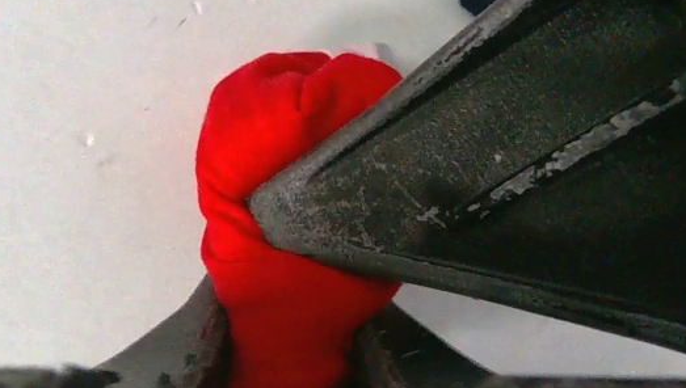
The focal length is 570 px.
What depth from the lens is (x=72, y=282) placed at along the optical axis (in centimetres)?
13.8

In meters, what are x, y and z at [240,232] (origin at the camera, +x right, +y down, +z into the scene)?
(-0.019, 0.007, 0.101)

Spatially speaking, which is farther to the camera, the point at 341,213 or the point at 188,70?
the point at 188,70

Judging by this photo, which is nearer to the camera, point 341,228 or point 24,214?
point 341,228

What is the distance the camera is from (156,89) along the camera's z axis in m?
0.137

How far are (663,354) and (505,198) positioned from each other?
17.0 cm

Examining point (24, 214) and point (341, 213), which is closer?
point (341, 213)

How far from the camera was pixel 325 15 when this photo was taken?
0.148 meters

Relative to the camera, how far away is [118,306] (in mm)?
143

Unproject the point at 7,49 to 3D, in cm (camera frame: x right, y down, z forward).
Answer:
(-7.7, -3.3, 12.3)

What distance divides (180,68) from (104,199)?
0.038 metres

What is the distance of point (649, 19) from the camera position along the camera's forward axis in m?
0.082

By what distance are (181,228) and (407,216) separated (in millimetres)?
74

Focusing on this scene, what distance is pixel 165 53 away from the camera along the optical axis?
13.6cm

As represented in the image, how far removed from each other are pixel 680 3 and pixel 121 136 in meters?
0.115

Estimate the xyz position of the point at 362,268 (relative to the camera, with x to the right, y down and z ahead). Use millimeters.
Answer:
(3, 13, 96)

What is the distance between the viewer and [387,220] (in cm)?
9.4

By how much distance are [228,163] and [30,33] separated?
2.56 inches

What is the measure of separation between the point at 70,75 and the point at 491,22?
97 millimetres

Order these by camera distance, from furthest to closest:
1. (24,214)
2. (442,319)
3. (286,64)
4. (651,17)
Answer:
(442,319) → (24,214) → (286,64) → (651,17)

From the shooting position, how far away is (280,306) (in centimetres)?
9.8

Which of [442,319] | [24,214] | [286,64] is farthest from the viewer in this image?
[442,319]

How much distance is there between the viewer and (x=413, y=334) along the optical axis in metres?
0.095
